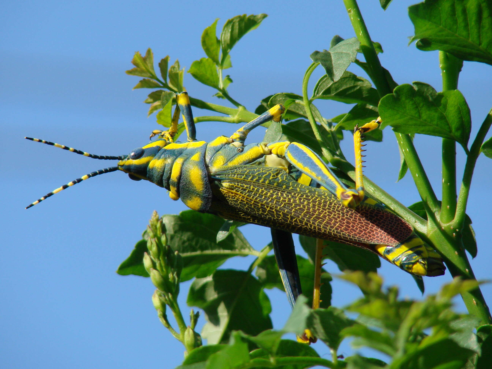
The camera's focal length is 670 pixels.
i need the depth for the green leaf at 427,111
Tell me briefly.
Along the camera's viewing axis, the green leaf at 427,111 is 9.7cm out.

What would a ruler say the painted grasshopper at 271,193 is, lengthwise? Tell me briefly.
Lengthwise, the painted grasshopper at 271,193 comes in at around 7.5cm.

